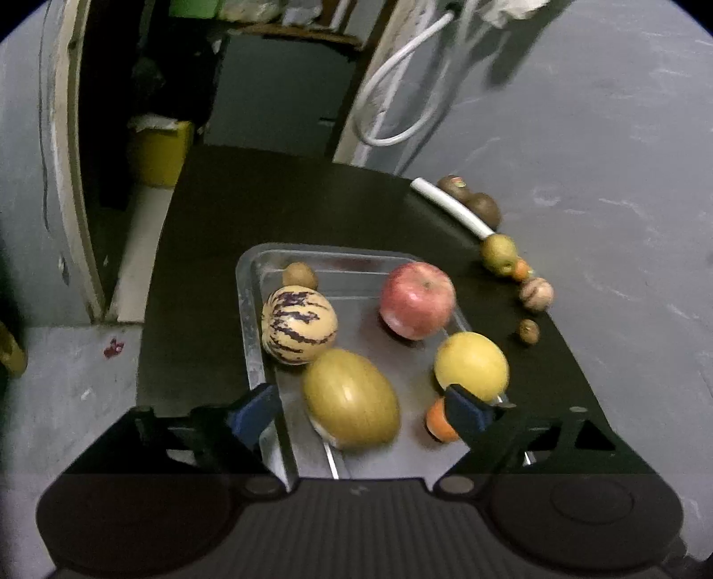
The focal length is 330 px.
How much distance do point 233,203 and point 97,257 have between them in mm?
799

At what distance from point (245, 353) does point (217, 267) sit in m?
0.099

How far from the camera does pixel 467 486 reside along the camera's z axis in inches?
2.24

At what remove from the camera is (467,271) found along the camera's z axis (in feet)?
1.325

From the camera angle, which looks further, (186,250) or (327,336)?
(186,250)

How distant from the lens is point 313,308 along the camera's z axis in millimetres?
205

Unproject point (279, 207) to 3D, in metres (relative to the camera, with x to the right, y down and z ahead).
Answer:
(-0.091, -0.109, 0.351)

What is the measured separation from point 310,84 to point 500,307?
911mm

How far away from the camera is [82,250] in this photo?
25.91 inches

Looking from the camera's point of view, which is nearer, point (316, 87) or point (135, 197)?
point (316, 87)

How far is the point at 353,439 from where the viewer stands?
17.7cm

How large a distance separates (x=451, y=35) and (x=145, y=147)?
53.70 inches

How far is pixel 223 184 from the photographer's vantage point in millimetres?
345

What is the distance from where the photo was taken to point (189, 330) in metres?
0.216

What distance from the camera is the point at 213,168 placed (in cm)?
35.9

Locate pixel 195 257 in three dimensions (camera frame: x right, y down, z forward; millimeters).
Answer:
(-145, -42, 261)

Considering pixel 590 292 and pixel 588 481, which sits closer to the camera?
pixel 588 481
